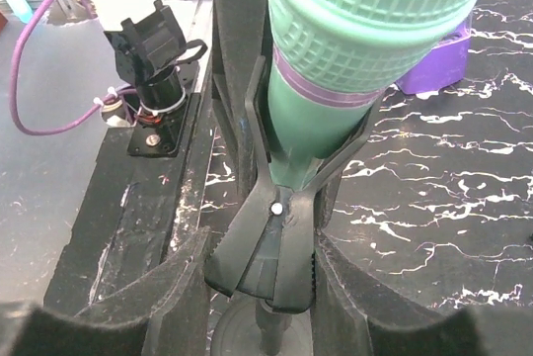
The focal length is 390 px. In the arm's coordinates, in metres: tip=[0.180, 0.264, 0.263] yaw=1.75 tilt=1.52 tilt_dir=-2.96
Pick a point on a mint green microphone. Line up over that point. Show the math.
Mint green microphone: pixel (358, 12)
Spot straight below the gripper: (262, 238)
Gap right in the picture ≈ 0.026 m
Gap up in the picture ≈ -0.008 m (measured parallel to the ground, though from here the point appears above the landing spot)
Picture right, in the arm's axes = (cos(yaw), sin(yaw)) = (cos(1.75), sin(1.75)) = (-0.178, 0.984)
Picture up, in the arm's axes = (-sin(yaw), cos(yaw)) = (-0.984, -0.178)
Move = gap right × picture right + gap up × picture up = 0.026 × (-0.178, 0.984) + (-0.008) × (-0.984, -0.178) = (0.003, 0.027) m
Target = tip + move = (0.180, 0.264) + (0.003, 0.027) = (0.183, 0.291) m
Length of the move = √(0.003² + 0.027²) = 0.027 m
Lined up already (within 0.02 m)? 0.027 ≥ 0.02, so no
